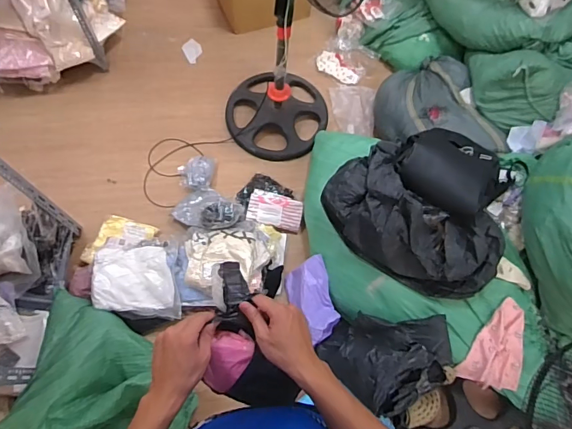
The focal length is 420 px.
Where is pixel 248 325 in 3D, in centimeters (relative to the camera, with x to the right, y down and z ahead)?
(-5.8, 16.9, 63.4)

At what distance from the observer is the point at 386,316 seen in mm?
1442

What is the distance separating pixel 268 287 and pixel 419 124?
0.91m

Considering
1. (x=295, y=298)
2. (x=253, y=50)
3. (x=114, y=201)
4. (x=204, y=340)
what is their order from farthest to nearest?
1. (x=253, y=50)
2. (x=114, y=201)
3. (x=295, y=298)
4. (x=204, y=340)

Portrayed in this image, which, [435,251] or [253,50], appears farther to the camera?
[253,50]

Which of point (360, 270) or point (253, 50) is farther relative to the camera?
point (253, 50)

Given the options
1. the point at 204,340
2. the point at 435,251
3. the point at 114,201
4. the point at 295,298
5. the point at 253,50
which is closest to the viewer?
the point at 204,340

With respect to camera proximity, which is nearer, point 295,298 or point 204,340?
point 204,340

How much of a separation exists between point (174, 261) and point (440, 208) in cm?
92.7

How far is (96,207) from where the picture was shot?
5.706 ft

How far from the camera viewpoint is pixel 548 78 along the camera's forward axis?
153.9 centimetres

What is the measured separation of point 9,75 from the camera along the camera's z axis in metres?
1.78

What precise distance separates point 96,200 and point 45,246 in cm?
38.1

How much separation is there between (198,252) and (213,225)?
11.4 cm

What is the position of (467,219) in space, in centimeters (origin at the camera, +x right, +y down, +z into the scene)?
(58.4, 1.5, 133.8)

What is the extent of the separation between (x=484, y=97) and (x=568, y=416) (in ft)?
3.94

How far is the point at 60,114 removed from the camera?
1.91 m

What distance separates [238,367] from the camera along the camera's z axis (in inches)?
24.36

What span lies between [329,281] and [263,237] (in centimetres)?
30.9

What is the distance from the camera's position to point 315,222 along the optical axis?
159.4cm

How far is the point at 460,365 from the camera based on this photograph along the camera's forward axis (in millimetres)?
1399

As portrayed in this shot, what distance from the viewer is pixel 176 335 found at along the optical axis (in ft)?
1.88

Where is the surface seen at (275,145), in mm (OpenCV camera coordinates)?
(-44, -303, 1825)
